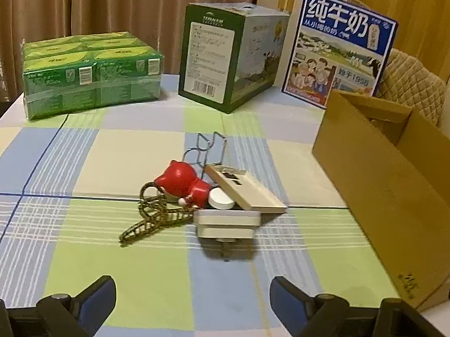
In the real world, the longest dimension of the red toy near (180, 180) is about 6.4 centimetres.
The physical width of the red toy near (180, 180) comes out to 3.6 centimetres.
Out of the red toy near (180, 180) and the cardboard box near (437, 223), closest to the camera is the cardboard box.
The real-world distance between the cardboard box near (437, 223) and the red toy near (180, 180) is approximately 30.1 centimetres.
